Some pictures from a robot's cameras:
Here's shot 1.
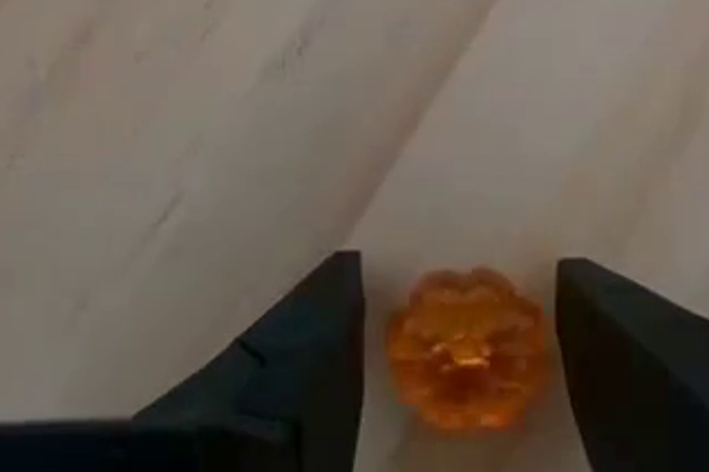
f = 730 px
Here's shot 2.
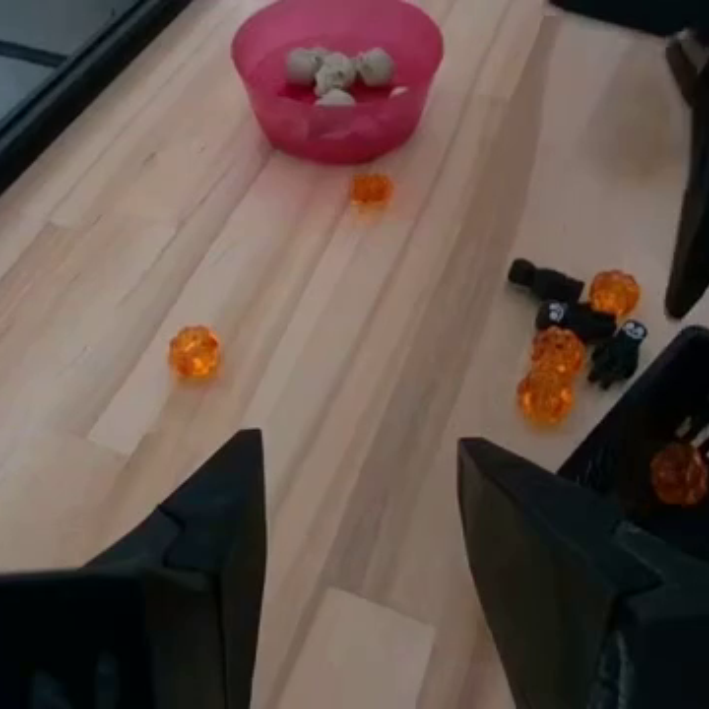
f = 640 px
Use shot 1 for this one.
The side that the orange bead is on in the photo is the right.
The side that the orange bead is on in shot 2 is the left.
